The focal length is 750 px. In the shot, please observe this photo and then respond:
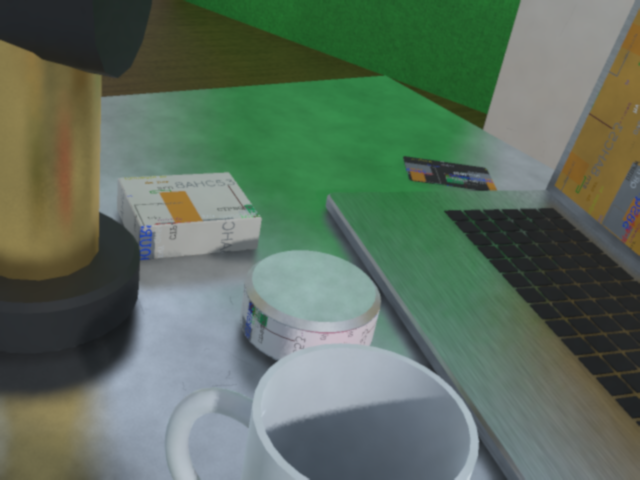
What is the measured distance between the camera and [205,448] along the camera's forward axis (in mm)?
383

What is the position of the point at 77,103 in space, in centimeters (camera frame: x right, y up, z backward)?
(-12.4, 7.0, -38.5)

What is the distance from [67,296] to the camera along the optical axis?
0.414m

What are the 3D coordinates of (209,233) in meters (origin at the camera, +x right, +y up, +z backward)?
(-0.078, 0.005, -0.529)

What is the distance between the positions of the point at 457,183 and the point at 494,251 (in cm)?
14.3

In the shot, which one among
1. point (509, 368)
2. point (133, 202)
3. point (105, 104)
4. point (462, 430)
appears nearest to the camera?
point (462, 430)

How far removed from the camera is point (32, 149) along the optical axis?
0.382 m

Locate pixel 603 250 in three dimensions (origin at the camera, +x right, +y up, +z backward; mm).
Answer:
(232, -9, -618)

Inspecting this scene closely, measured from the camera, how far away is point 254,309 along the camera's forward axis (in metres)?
0.443

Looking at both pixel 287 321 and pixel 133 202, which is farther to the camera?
pixel 133 202

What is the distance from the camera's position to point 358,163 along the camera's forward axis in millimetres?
717

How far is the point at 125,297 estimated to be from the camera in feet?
1.462

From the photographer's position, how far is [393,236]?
1.904 feet

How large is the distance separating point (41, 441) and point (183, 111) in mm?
448

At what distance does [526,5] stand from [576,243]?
0.554 m

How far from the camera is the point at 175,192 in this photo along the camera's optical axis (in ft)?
1.810

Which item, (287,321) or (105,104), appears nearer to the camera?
(287,321)

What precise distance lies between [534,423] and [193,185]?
29.5cm

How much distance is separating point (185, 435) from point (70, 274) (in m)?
0.164

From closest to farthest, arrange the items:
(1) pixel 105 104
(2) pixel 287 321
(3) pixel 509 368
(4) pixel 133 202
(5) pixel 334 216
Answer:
(2) pixel 287 321
(3) pixel 509 368
(4) pixel 133 202
(5) pixel 334 216
(1) pixel 105 104

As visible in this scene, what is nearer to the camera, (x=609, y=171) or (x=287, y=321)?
(x=287, y=321)

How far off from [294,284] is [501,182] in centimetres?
34.4

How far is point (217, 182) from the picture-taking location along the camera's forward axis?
1.890ft
